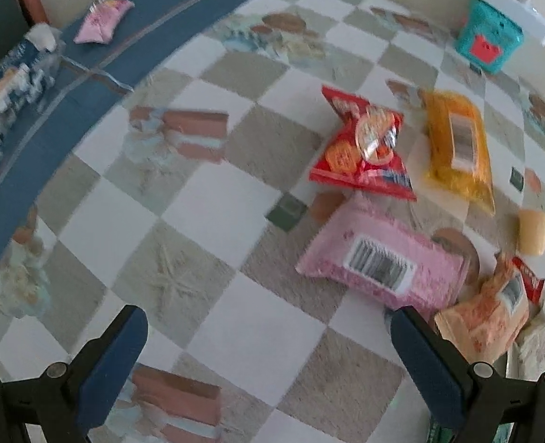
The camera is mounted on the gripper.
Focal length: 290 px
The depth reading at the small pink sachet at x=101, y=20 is 10 inches.
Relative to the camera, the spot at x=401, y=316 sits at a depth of 4 inches.
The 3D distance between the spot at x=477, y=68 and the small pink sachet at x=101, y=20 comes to 19 inches.
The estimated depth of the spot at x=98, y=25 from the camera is 10 inches.
